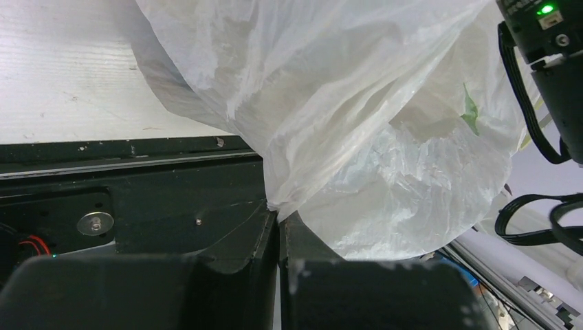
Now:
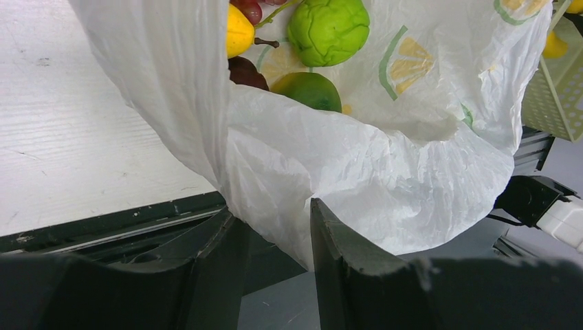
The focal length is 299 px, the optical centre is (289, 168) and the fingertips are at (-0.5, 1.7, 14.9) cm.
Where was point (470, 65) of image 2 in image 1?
[486, 55]
